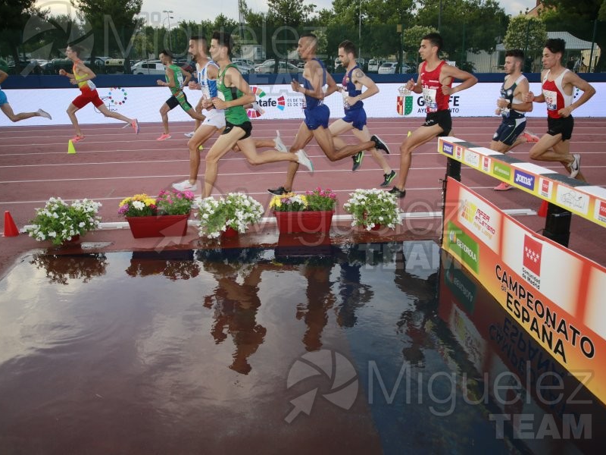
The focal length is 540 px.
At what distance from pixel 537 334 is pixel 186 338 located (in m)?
2.80

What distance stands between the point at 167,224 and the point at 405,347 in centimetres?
383

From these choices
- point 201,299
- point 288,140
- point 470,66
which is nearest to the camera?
point 201,299

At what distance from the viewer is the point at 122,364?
4051 millimetres

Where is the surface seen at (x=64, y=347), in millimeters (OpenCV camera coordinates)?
(-1908, 962, 4326)

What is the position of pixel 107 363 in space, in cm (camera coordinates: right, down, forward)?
(-147, 103, 407)

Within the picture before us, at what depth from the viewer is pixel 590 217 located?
3346mm

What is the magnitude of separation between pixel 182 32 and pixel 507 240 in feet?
161

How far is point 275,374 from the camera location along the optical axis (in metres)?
3.85

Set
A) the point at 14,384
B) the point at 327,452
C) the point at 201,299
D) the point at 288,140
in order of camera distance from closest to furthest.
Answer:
the point at 327,452
the point at 14,384
the point at 201,299
the point at 288,140

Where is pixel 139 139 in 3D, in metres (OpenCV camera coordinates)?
(-4.89, -2.61, 16.06)

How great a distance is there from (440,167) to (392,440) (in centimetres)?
884

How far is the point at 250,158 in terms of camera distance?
763 cm

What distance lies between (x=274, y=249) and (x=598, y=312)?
393 centimetres

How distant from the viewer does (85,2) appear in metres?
42.1

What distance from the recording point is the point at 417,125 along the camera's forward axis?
19.2 m

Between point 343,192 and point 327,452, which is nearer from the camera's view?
point 327,452

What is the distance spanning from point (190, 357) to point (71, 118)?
503 inches

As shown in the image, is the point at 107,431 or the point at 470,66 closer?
the point at 107,431

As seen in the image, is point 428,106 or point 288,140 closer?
point 428,106

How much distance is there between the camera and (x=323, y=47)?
28876mm

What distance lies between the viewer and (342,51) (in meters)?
8.34

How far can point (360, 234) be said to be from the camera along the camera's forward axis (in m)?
7.02
